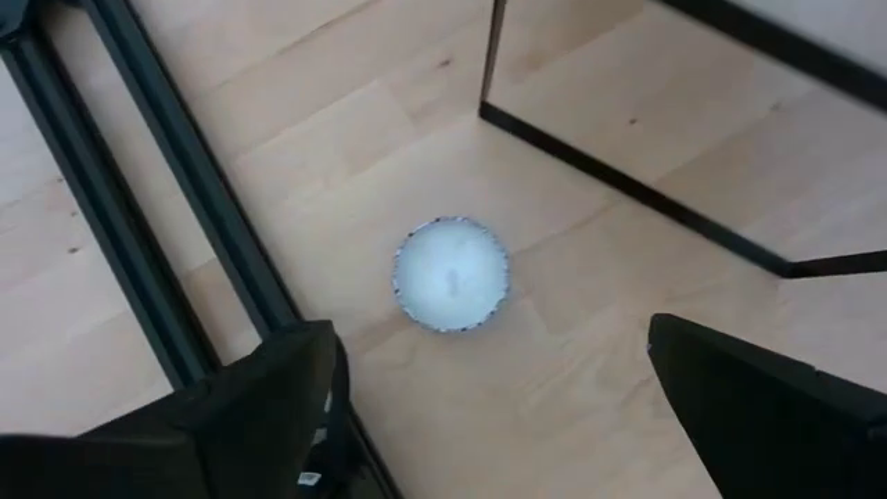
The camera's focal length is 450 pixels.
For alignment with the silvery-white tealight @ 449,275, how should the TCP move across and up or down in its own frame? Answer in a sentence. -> The alignment correction needed for the silvery-white tealight @ 449,275 in the tool frame is 0.9cm to the left and 3.1cm down.
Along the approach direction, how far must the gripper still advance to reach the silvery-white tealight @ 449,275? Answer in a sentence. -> I'd say 11.1cm.
